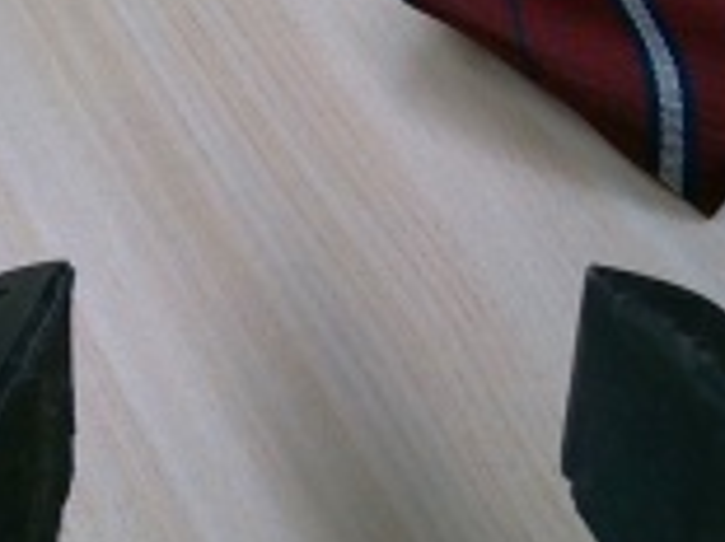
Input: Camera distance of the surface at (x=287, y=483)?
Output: 15.7cm
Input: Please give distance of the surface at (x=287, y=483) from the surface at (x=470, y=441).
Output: 2.8cm
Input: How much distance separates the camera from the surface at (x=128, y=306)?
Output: 16.6cm
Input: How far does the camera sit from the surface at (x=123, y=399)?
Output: 16.2cm
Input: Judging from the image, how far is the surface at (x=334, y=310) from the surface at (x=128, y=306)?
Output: 3.4cm
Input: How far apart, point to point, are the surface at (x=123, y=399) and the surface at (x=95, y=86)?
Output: 5.7cm
